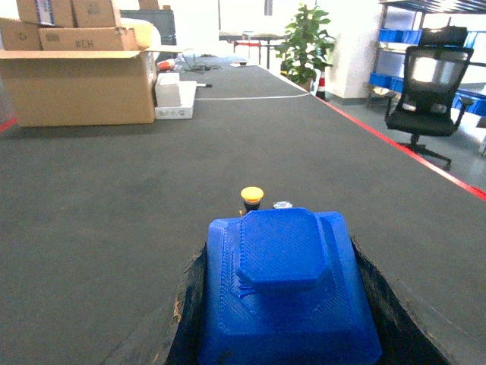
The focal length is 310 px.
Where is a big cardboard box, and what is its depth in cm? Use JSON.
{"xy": [118, 38], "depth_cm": 99.0}
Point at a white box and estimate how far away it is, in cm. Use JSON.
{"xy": [183, 112], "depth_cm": 116.4}
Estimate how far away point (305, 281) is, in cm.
7.0
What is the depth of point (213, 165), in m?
0.82
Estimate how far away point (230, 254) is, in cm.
8.5
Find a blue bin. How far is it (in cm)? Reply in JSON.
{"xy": [285, 302], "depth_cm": 7.3}
